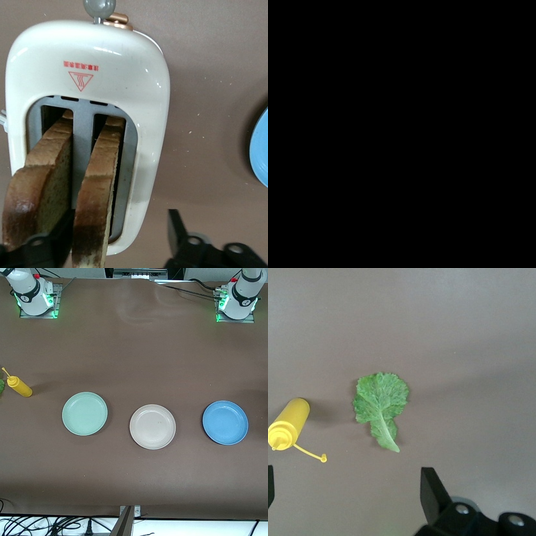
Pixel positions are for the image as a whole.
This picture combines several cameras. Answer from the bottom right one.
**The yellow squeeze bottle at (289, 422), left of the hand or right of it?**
From what I can see, left.

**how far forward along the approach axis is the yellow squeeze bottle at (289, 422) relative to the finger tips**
0.228 m forward.

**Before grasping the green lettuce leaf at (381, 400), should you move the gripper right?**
Yes.

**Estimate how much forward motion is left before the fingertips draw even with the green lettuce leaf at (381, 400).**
0.352 m or so.

